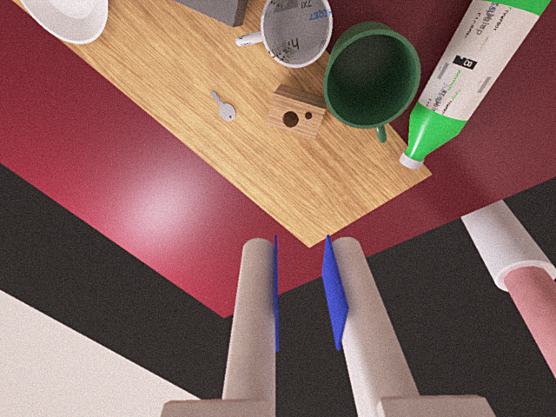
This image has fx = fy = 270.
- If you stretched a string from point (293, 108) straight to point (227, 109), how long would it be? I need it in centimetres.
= 12
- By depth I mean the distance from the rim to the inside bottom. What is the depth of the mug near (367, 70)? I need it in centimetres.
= 11
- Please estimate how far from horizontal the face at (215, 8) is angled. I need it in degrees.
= 0
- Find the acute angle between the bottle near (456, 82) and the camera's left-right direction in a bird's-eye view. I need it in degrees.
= 77
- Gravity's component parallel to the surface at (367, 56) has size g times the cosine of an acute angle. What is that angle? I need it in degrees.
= 90
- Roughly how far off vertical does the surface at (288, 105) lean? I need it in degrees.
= 90
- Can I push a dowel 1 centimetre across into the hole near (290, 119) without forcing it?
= yep
